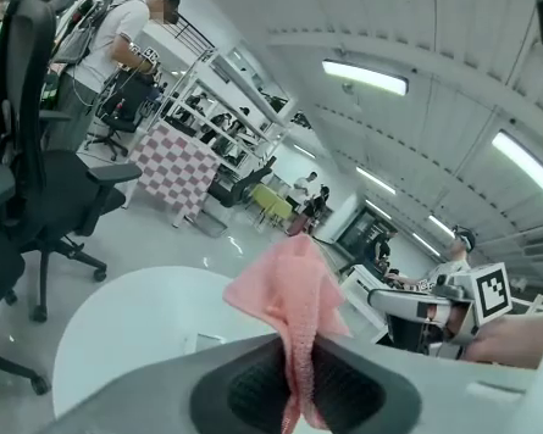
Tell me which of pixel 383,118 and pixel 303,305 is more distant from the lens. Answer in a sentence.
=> Out of pixel 383,118 and pixel 303,305, the one further from the camera is pixel 383,118.
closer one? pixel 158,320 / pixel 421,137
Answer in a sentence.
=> Between pixel 421,137 and pixel 158,320, the nearer to the camera turns out to be pixel 158,320.
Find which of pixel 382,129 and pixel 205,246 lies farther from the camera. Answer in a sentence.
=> Comparing how far pixel 382,129 and pixel 205,246 are from the camera, the farther is pixel 382,129.
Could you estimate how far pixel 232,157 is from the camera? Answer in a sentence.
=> In this image, the depth of pixel 232,157 is roughly 3.69m.
